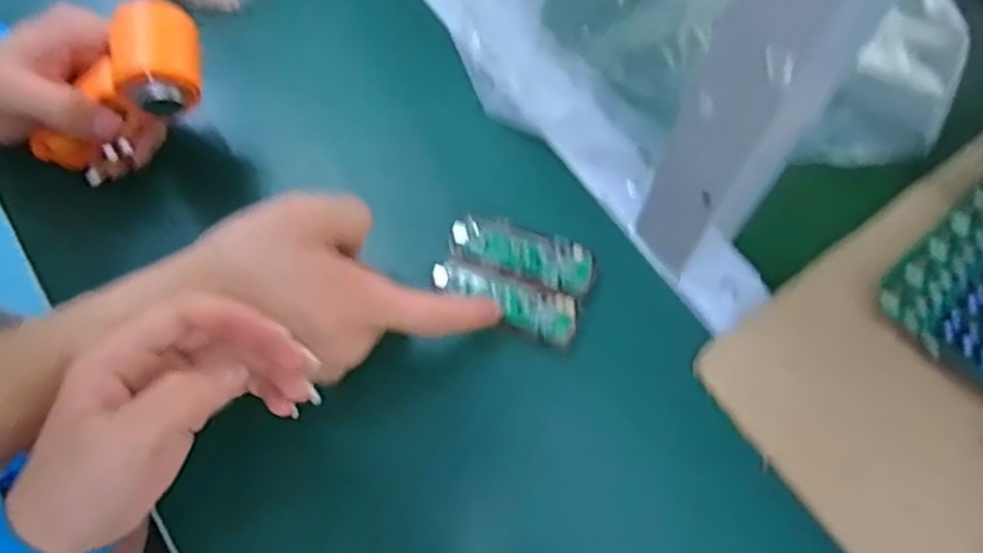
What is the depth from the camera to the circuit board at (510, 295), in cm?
40.8
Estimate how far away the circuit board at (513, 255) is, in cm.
41.9
